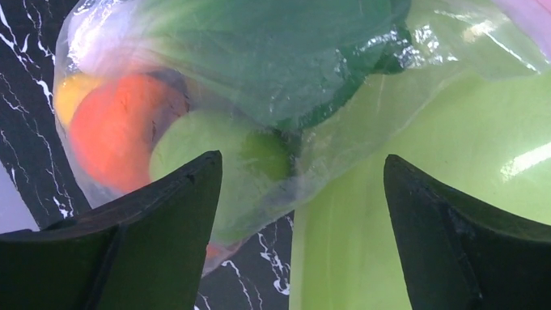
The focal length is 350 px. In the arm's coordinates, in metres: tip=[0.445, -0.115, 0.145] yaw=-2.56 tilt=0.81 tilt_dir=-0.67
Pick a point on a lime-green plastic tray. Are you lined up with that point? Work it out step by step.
Lime-green plastic tray: at (538, 142)
Spot straight below the gripper: (355, 123)
Offset right in the image ~ 0.123 m
Offset up in the image ~ -0.006 m
Image right, in the arm's axes = (cos(yaw), sin(yaw)) = (cos(-2.56), sin(-2.56)) = (-0.836, -0.549)
Image up, in the arm's axes = (-sin(yaw), cos(yaw)) = (0.549, -0.836)
Move = offset right * image right + offset up * image up = 0.123 * (-0.836, -0.549) + (-0.006) * (0.549, -0.836) = (-0.106, -0.063) m
Goal = tip + move = (0.445, -0.115) + (-0.106, -0.063) = (0.339, -0.178) m
Length of the move = sqrt((-0.106)**2 + (-0.063)**2) = 0.123 m
Lined up (within 0.02 m)? 0.123 >= 0.02, so no
